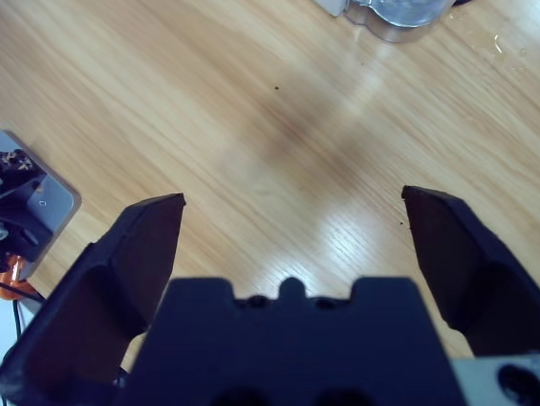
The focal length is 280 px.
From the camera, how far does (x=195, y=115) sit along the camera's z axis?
0.865ft

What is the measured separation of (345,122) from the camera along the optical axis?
0.802ft

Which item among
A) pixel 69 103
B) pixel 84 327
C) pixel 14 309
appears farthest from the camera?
pixel 14 309

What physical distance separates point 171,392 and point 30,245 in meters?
0.32

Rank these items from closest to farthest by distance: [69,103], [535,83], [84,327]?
1. [84,327]
2. [535,83]
3. [69,103]

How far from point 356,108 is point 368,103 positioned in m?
0.01

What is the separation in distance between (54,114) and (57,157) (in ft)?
0.13

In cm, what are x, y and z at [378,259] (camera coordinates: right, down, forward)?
(9.6, 5.1, 24.6)

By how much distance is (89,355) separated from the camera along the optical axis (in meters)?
0.07

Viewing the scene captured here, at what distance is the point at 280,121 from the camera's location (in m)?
0.25

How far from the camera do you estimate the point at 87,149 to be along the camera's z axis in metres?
0.28

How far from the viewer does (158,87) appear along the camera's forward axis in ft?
0.88

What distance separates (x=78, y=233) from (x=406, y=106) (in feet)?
1.07

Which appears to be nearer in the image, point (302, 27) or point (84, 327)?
point (84, 327)

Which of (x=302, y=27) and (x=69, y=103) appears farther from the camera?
(x=69, y=103)

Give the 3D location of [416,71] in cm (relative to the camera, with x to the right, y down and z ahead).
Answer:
(12.3, -11.1, 23.4)

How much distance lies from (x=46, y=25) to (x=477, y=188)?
1.385 ft

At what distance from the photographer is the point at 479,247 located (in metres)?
0.07

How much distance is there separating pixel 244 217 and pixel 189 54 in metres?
0.15

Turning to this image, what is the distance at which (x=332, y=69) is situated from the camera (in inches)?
9.60

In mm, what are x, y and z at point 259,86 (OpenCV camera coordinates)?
(-9, -102, 254)

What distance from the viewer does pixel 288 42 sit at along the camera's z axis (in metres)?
0.25

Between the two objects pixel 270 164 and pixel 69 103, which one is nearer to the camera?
pixel 270 164
